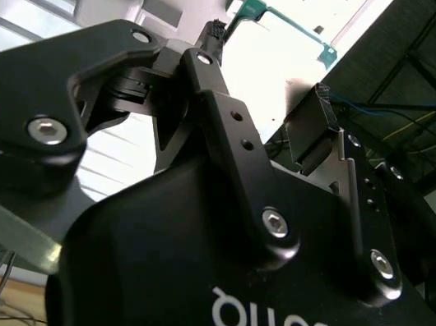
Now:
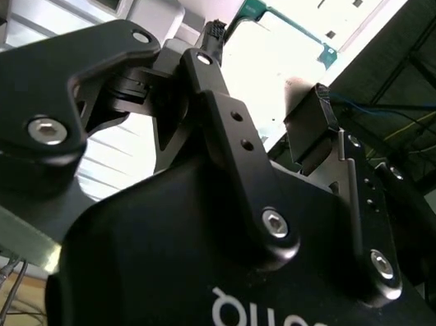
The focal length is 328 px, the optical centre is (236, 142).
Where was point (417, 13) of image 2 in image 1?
[415, 11]
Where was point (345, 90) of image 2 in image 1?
[343, 90]
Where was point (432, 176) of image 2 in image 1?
[431, 178]
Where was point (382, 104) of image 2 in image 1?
[381, 104]
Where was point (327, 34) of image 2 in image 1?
[314, 30]
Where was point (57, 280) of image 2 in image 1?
on the gripper
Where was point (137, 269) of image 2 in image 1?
on the gripper
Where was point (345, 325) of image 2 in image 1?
on the gripper
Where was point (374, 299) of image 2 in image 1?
on the gripper
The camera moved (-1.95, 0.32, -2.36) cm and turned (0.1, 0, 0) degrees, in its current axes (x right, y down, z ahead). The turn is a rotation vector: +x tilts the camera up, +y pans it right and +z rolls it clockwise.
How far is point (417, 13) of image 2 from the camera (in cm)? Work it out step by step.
Match in image 1: (415, 11)
Lens distortion: small
Without the rotation = (415, 11) rotated by (-0.1, 0, 0) degrees = (415, 12)
Disparity in x = 415 − 417 = -2 px, too small to triangulate
Depth ≈ 113.0 cm
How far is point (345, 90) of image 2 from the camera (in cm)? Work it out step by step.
Match in image 1: (343, 90)
Lens distortion: small
Without the rotation = (343, 90) rotated by (-0.1, 0, 0) degrees = (343, 91)
Disparity in x = 343 − 345 = -2 px, too small to triangulate
Depth ≈ 132.6 cm
